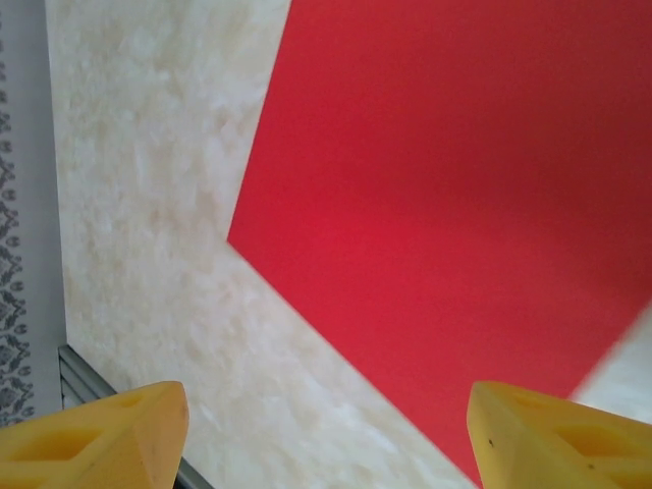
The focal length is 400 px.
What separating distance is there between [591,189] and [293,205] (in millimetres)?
130

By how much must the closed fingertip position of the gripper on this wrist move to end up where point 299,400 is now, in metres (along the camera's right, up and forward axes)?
(-0.016, -0.048, 0.125)

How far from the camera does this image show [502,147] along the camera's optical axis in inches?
5.32

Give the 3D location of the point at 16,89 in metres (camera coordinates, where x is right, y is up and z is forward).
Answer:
(-0.367, 0.189, 0.470)

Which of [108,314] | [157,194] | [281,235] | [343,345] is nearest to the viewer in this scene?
[343,345]

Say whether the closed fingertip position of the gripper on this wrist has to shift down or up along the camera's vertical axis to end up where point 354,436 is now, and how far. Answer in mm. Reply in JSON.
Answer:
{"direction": "down", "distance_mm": 56}

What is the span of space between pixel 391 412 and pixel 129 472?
12.9 cm

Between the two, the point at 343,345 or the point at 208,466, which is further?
the point at 208,466

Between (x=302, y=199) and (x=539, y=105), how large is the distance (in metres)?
0.112

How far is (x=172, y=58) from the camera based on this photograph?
27.3cm

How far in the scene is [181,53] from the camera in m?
0.265

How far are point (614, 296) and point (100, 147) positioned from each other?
0.410m

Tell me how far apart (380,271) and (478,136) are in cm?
6.7

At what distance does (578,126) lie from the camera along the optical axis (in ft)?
0.393

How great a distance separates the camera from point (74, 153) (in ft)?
1.405

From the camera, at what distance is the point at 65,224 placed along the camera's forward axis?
1.548 ft

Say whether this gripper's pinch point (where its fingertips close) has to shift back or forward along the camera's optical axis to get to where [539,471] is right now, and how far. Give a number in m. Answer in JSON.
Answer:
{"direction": "back", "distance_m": 0.030}

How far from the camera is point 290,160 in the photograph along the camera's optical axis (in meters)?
0.205

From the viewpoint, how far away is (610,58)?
0.371ft

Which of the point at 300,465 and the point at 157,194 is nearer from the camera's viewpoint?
the point at 300,465

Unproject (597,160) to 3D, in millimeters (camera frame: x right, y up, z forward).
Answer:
(80, 26, 117)

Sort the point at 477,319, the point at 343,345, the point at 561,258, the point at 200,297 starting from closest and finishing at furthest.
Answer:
the point at 561,258 < the point at 477,319 < the point at 343,345 < the point at 200,297

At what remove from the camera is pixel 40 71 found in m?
0.478

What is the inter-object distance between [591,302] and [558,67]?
0.073m

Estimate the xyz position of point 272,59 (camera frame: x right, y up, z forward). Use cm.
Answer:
(-2.8, 9.8, 20.7)

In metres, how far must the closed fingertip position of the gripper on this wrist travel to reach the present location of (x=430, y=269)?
0.080

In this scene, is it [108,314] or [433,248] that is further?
[108,314]
